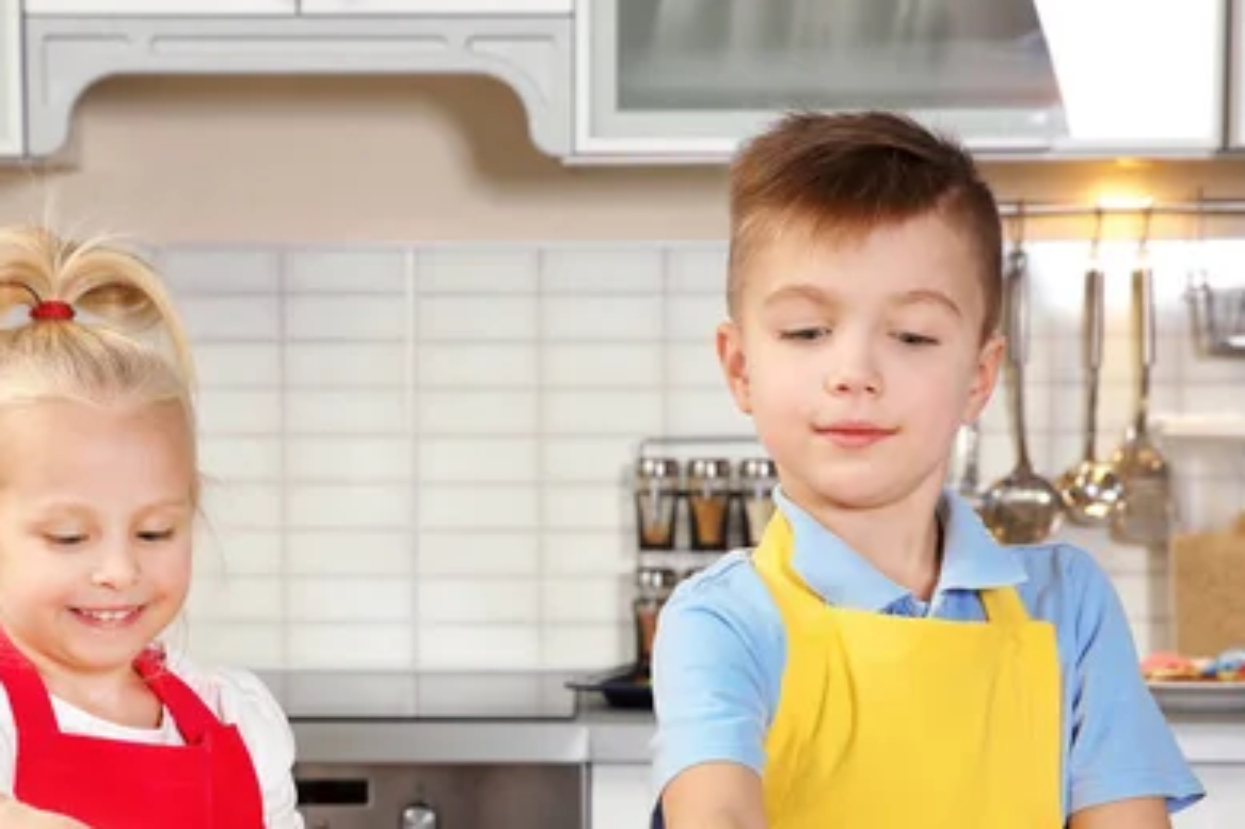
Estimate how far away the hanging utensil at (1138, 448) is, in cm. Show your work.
Endpoints: (1146, 213), (1143, 545)
Actual span ≈ 40.1 cm
Apparent span = √((1146 − 1143)² + (545 − 213)²) = 332 px
Focal length ≈ 2470 px
Distance from the camera = focal length × actual span ÷ apparent span = 2470 × 40.1 ÷ 332 = 298.3 cm
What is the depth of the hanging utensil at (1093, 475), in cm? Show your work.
Endpoints: (1097, 210), (1118, 508)
Actual span ≈ 36.1 cm
Apparent span = √((1118 − 1097)² + (508 − 210)²) = 299 px
Distance from the camera = focal length × actual span ÷ apparent span = 2470 × 36.1 ÷ 299 = 298.2 cm
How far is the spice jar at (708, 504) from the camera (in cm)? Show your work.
Endpoints: (708, 457), (708, 550)
Actual span ≈ 11.0 cm
Apparent span = 550 − 457 = 93 px
Distance from the camera = focal length × actual span ÷ apparent span = 2470 × 11.0 ÷ 93 = 292.2 cm
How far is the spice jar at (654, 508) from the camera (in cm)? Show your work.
Endpoints: (658, 455), (654, 550)
Actual span ≈ 11.3 cm
Apparent span = √((658 − 654)² + (550 − 455)²) = 95 px
Distance from the camera = focal length × actual span ÷ apparent span = 2470 × 11.3 ÷ 95 = 293.8 cm
